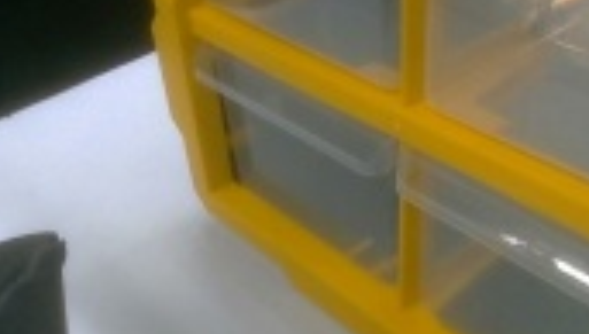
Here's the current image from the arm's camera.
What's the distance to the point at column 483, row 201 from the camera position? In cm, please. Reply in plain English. The point at column 483, row 201 appears at a camera distance of 23.4 cm.
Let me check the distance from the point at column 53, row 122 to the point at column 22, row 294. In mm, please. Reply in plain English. The vector from the point at column 53, row 122 to the point at column 22, row 294 has a length of 437 mm.
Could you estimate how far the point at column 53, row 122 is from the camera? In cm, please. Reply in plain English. The camera is separated from the point at column 53, row 122 by 48.0 cm.
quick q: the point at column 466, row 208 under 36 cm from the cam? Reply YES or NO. YES
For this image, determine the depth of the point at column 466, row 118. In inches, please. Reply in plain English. The estimated depth of the point at column 466, row 118 from the camera is 9.2 in.
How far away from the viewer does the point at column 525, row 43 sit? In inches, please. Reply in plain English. In camera coordinates, the point at column 525, row 43 has a depth of 8.2 in.
